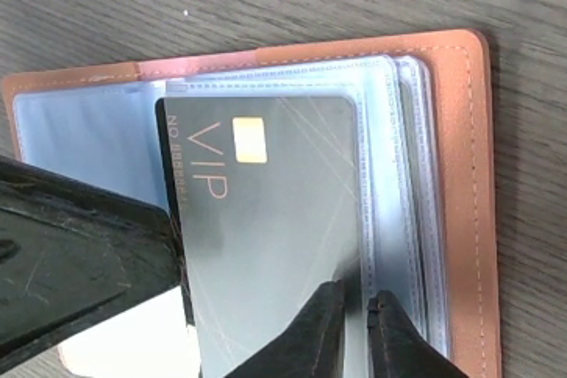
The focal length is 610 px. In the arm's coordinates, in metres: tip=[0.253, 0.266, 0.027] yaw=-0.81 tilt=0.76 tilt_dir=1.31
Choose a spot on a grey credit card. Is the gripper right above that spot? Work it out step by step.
Grey credit card: pixel (260, 169)
Where the gripper would land: (353, 301)
Error right in the picture ≈ -0.023 m
Error up in the picture ≈ 0.031 m
Picture right, in the arm's axes = (cos(yaw), sin(yaw)) = (cos(-0.81), sin(-0.81)) = (0.689, -0.724)
Picture up, in the arm's axes = (-sin(yaw), cos(yaw)) = (0.724, 0.689)
Move = error right × picture right + error up × picture up = -0.023 × (0.689, -0.724) + 0.031 × (0.724, 0.689) = (0.007, 0.038) m
New position = tip + move = (0.253, 0.266) + (0.007, 0.038) = (0.260, 0.304) m
Length of the move = √(0.007² + 0.038²) = 0.039 m
Lined up (within 0.02 m)? 0.039 ≥ 0.02, so no
